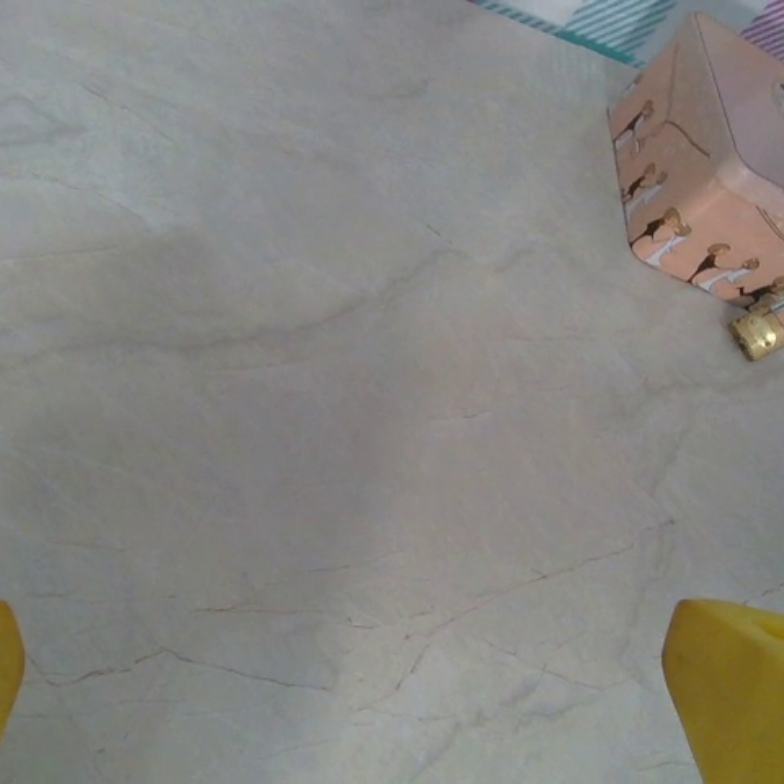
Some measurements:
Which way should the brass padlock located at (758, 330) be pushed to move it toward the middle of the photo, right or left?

left

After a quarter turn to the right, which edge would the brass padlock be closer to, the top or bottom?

bottom

